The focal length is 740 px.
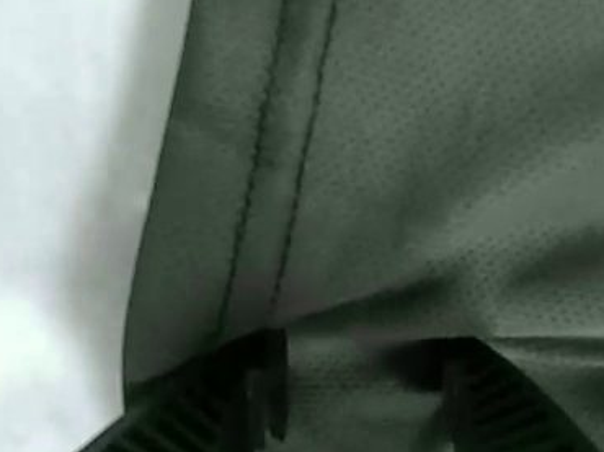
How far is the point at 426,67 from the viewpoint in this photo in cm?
10.9

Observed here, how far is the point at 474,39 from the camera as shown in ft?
0.356

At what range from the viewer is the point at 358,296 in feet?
0.391

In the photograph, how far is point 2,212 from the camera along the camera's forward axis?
5.49 inches

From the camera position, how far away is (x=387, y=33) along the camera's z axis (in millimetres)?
109

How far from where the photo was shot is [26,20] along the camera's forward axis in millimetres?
126

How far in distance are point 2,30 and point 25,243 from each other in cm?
4.0

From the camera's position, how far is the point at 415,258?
116 millimetres

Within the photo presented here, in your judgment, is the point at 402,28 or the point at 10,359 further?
the point at 10,359

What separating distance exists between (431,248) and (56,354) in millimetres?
82

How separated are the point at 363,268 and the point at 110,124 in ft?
0.174

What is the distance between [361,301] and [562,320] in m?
0.032

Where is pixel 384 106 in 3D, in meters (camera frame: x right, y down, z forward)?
(0.012, -0.018, 0.110)

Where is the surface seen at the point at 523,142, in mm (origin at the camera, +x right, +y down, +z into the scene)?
(33, -12, 111)

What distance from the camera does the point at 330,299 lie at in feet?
0.392

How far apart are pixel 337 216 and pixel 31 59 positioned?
0.060 m

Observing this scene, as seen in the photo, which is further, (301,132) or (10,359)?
(10,359)

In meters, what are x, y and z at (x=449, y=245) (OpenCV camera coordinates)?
(0.023, 0.003, 0.115)

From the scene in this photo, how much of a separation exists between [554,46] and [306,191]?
0.138ft

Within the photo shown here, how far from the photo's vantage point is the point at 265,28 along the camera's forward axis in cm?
12.0
